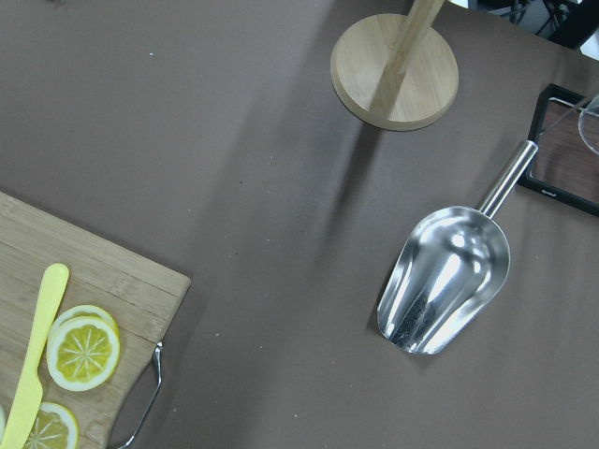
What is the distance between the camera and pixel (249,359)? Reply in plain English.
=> As far as I can tell, pixel (249,359) is 40 centimeters from the camera.
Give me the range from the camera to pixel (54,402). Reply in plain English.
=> The distance between the camera and pixel (54,402) comes out to 36 centimeters.
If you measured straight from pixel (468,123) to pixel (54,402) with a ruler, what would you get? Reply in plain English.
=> Going straight from pixel (468,123) to pixel (54,402) covers 50 centimeters.
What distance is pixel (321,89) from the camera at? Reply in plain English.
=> In this image, the depth of pixel (321,89) is roughly 49 centimeters.
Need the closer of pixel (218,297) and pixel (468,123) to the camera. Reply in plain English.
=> For pixel (218,297) versus pixel (468,123), closer to the camera is pixel (218,297).
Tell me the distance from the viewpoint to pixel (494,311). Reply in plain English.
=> Pixel (494,311) has a depth from the camera of 44 centimeters.
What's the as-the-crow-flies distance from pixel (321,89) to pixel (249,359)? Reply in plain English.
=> From pixel (321,89) to pixel (249,359) it is 30 centimeters.
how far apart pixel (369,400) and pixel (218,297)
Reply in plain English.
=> A straight line from pixel (369,400) to pixel (218,297) would be 17 centimeters long.
